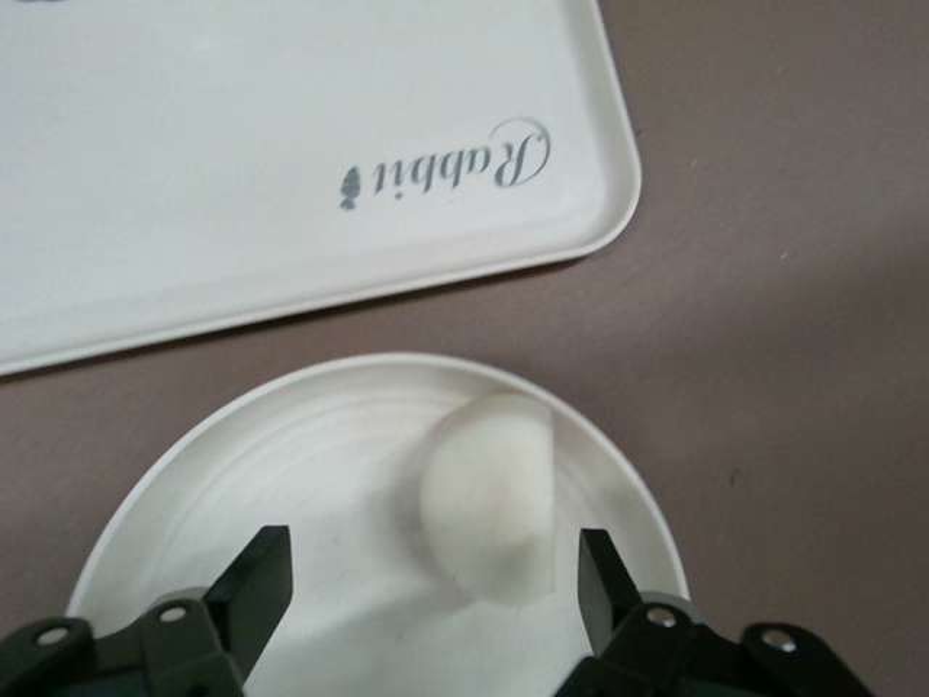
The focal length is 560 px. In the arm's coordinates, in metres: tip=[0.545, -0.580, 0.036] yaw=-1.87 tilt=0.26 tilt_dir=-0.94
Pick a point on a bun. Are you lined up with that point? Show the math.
Bun: at (494, 495)
Going straight down, the gripper lands at: (427, 550)
Offset right in the picture ≈ 0.019 m
Offset up in the picture ≈ 0.019 m
Picture right, in the arm's axes = (cos(yaw), sin(yaw)) = (cos(-1.87), sin(-1.87)) = (-0.295, -0.956)
Picture up, in the arm's axes = (-sin(yaw), cos(yaw)) = (0.956, -0.295)
Move = offset right * picture right + offset up * picture up = 0.019 * (-0.295, -0.956) + 0.019 * (0.956, -0.295) = (0.013, -0.024) m
New position = tip + move = (0.545, -0.580) + (0.013, -0.024) = (0.558, -0.604) m
Distance to move = sqrt(0.013^2 + (-0.024)^2) = 0.027 m
Lined up (within 0.02 m)? 0.027 >= 0.02, so no
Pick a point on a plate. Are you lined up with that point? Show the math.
Plate: at (292, 481)
Going straight down, the gripper lands at: (427, 550)
Offset right in the picture ≈ -0.046 m
Offset up in the picture ≈ 0.023 m
Picture right, in the arm's axes = (cos(yaw), sin(yaw)) = (cos(-1.87), sin(-1.87)) = (-0.295, -0.956)
Picture up, in the arm's axes = (-sin(yaw), cos(yaw)) = (0.956, -0.295)
Move = offset right * picture right + offset up * picture up = -0.046 * (-0.295, -0.956) + 0.023 * (0.956, -0.295) = (0.036, 0.037) m
New position = tip + move = (0.545, -0.580) + (0.036, 0.037) = (0.581, -0.543) m
Distance to move = sqrt(0.036^2 + 0.037^2) = 0.052 m
Lined up (within 0.02 m)? 0.052 >= 0.02, so no
